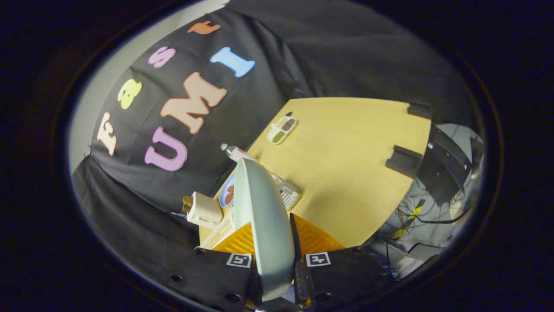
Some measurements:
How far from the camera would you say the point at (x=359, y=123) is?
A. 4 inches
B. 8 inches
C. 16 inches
C

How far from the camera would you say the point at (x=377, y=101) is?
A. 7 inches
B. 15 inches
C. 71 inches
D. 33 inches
B

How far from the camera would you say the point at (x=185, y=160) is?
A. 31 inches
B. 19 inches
A

